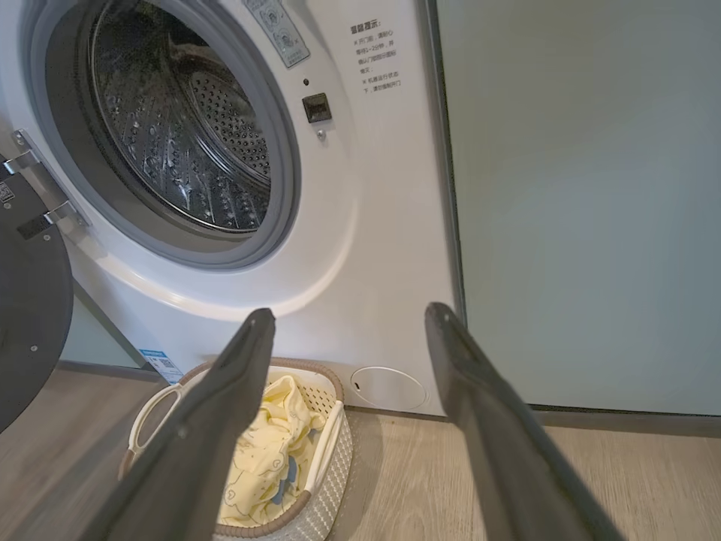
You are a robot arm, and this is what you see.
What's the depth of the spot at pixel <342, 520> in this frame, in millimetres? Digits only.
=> 472
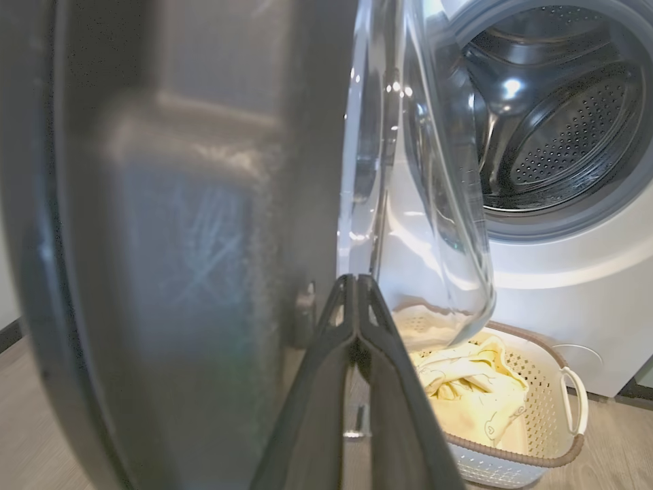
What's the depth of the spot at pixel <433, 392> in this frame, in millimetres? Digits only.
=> 537
